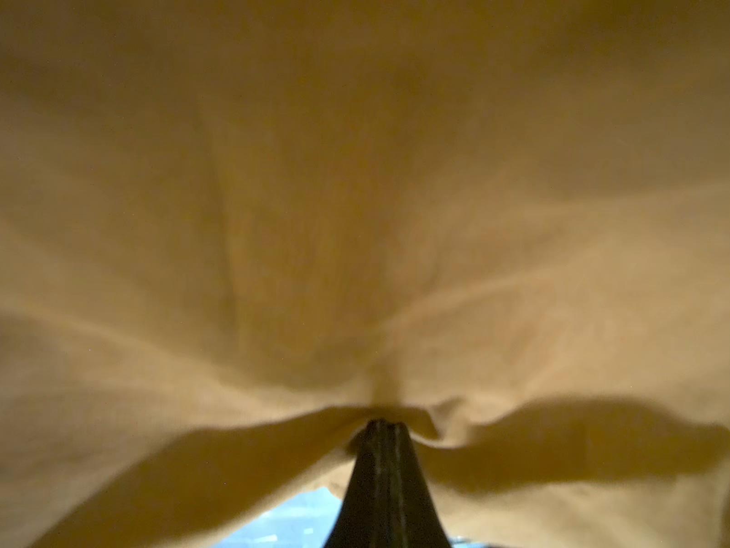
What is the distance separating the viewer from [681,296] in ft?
0.254

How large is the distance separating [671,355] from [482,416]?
58mm

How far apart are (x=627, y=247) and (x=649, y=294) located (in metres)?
0.016

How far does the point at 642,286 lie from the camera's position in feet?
0.252

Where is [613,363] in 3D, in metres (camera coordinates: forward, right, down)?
(0.089, 0.075, 0.025)

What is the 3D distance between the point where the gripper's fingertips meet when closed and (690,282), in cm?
9.5

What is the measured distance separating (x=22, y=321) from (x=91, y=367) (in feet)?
0.055

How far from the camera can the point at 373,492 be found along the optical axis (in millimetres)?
69

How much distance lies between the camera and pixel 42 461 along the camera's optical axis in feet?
0.285

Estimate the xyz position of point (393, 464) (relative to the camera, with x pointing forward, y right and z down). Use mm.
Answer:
(76, 7, 44)

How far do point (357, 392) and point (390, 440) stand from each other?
1.6 cm

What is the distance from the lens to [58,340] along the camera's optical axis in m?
0.076

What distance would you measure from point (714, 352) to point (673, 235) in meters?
0.043

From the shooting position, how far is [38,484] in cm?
8.9

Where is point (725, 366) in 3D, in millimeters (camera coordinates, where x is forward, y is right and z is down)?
(88, 110, 27)

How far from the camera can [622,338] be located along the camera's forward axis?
84mm

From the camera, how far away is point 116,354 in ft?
0.263

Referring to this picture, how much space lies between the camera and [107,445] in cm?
9.1

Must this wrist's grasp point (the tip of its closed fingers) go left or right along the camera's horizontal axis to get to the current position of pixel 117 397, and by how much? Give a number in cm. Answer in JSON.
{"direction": "left", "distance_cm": 7.1}
